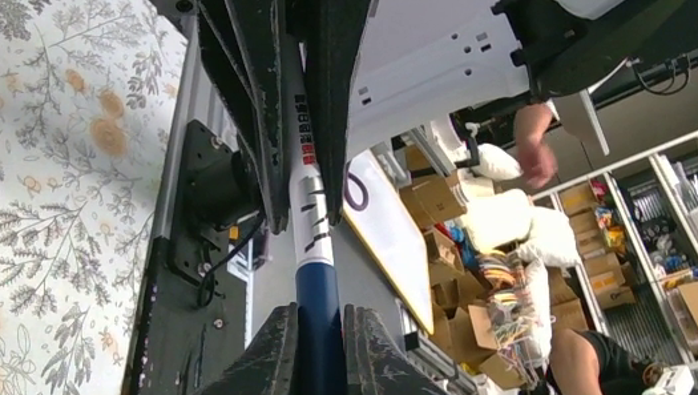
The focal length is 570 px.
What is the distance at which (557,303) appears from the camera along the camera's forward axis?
3.885 m

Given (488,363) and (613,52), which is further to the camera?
(488,363)

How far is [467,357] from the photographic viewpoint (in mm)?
3100

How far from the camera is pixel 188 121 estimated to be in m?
0.639

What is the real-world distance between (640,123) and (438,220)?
283.3 cm

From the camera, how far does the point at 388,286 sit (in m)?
0.945

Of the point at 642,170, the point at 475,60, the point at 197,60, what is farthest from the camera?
the point at 642,170

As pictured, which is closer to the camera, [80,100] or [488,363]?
[80,100]

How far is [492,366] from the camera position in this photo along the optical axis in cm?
302.4

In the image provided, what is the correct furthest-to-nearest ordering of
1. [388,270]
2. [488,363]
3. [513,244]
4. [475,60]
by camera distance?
[513,244]
[488,363]
[388,270]
[475,60]

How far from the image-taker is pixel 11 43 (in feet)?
1.535

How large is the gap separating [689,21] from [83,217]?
3.100 feet

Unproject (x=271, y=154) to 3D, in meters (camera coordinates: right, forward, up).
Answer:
(-0.022, 0.166, 0.012)

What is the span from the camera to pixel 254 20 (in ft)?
0.514

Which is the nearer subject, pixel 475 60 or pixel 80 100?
pixel 475 60

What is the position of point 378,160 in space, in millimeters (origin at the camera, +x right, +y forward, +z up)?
(58, 1172, 73)

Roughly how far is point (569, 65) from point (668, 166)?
165.41 inches

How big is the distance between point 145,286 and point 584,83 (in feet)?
1.333

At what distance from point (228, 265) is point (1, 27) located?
28.6 centimetres

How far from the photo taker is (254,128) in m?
0.192

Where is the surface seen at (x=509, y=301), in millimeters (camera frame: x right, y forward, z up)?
(916, 3240, -595)

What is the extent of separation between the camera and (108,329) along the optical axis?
0.430 meters

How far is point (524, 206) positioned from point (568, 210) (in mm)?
777
